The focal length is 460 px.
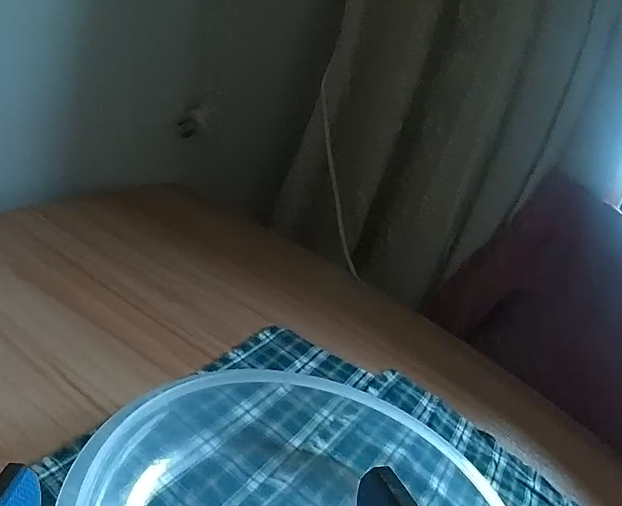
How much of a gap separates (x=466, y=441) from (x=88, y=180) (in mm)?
460

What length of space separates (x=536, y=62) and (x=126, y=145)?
55.2 centimetres

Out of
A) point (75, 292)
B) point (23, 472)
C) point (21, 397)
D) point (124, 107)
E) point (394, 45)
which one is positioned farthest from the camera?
point (394, 45)

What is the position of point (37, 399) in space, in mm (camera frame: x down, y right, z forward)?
(73, -140, 200)

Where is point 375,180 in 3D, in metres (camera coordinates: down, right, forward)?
(-0.113, 0.101, 0.709)

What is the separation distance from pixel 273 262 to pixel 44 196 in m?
0.255

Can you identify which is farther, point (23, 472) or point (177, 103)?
point (177, 103)

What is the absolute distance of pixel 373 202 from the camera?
28.95 inches

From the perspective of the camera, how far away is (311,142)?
27.73 inches

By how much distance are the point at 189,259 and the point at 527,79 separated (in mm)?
515

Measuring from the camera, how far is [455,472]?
23.3 cm

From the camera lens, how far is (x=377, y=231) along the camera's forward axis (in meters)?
0.748

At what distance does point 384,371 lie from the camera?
0.362 metres

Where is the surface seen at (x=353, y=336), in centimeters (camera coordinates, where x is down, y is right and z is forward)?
(7.1, 3.8, 39.8)

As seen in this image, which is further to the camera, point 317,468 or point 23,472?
point 317,468

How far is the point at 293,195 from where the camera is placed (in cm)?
73.1

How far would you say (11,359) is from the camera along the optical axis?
0.216m

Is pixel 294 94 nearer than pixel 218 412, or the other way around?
pixel 218 412

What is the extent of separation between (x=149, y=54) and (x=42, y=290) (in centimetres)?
32.1

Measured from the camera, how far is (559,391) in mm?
519

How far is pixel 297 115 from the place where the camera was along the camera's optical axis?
74.0cm

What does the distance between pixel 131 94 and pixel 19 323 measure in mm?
328

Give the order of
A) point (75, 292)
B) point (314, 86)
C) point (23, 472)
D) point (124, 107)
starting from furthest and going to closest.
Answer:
point (314, 86) > point (124, 107) > point (75, 292) > point (23, 472)
